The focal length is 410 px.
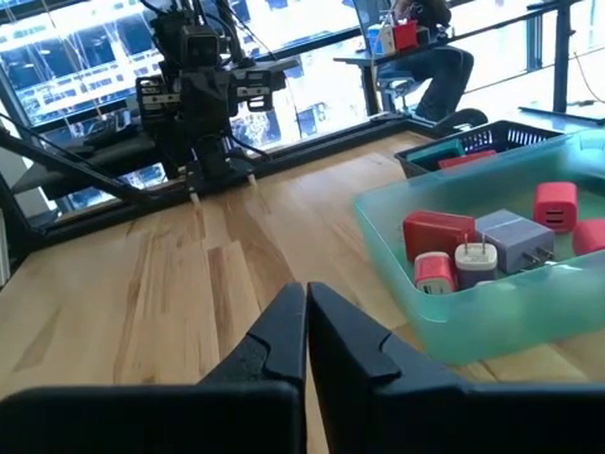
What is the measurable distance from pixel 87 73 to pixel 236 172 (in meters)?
2.513

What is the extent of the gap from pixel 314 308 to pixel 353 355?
0.023m

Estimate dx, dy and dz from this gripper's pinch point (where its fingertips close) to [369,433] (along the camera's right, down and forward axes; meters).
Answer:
(0.007, 0.012, -0.049)

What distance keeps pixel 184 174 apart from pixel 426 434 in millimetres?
713

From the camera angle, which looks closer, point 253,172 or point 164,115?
point 164,115

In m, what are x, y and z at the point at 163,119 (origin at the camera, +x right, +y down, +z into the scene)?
(-0.187, -0.145, 0.536)

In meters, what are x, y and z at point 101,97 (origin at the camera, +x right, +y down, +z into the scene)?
(-1.381, -0.888, 2.701)

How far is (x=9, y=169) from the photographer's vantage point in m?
0.690

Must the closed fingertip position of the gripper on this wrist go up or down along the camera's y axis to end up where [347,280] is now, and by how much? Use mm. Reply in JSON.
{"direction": "down", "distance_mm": 33}

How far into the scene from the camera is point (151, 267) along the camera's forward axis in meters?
0.502

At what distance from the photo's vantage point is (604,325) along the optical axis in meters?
0.285

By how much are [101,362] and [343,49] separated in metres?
2.758

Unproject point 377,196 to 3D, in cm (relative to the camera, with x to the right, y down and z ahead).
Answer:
(7.4, -3.1, 41.5)

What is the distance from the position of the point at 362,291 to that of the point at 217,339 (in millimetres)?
136

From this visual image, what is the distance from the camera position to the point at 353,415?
67 millimetres

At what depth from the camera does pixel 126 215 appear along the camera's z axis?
2.215 ft

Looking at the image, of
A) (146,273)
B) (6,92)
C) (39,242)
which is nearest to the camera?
(146,273)

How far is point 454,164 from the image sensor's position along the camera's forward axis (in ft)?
1.579

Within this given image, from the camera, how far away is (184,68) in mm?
522

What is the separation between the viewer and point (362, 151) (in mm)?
706

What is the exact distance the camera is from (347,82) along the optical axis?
9.255 ft

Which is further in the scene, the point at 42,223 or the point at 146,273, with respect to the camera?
the point at 42,223

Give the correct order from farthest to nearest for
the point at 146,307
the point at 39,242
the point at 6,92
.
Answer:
the point at 6,92 > the point at 39,242 > the point at 146,307

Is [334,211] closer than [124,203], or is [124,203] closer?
[334,211]

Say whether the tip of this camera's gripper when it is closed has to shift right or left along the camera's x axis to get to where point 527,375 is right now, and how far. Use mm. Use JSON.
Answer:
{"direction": "right", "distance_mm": 138}

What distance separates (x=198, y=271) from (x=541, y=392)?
1.504 feet

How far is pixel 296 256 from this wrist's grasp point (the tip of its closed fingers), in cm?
34.3
